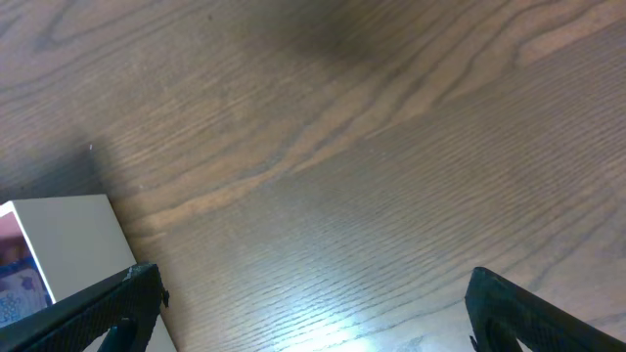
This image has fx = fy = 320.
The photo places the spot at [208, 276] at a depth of 31.0 centimeters.
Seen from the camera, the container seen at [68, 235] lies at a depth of 26.3 centimeters.
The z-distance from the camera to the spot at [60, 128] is 33.5 centimeters.
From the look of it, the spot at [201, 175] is 31.3 centimeters from the camera.
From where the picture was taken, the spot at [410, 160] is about 28.6 centimeters away.
